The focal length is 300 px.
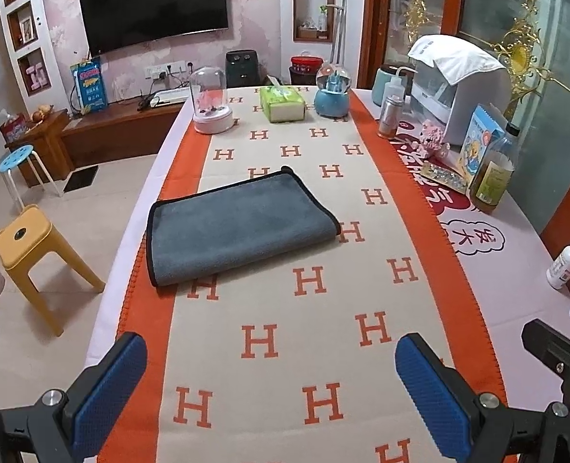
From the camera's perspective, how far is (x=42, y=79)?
1608mm

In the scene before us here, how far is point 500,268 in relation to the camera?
17.16 inches

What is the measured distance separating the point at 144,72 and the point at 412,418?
2.505m

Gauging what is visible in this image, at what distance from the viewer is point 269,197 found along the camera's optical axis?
51.6 centimetres

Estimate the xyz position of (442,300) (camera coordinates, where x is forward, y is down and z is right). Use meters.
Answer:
(0.391, 0.099, 0.236)

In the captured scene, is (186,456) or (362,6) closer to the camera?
(186,456)

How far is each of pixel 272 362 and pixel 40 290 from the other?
157.5 centimetres

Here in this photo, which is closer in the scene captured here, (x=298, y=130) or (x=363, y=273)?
(x=363, y=273)

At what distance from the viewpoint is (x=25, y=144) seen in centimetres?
156.8

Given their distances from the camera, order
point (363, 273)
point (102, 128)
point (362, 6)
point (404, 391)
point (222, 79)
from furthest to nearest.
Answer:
point (102, 128), point (362, 6), point (222, 79), point (363, 273), point (404, 391)

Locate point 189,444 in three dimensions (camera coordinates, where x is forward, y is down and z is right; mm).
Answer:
(252, 232, -102)

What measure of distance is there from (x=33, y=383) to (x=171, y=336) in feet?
4.063

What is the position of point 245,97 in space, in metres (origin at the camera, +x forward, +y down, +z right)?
(0.902, -0.442, -0.123)

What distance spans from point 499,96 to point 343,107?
446 mm

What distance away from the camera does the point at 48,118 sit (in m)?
1.697

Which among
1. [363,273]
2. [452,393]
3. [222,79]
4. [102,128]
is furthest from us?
[102,128]

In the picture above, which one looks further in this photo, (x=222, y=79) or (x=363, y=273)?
(x=222, y=79)

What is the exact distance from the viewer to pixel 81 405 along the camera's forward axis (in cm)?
5.7

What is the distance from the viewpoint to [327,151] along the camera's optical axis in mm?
657

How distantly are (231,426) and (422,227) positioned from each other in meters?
0.440

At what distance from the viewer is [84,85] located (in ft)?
5.776

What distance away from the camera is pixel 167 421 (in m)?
0.268

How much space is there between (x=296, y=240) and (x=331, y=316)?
0.124m
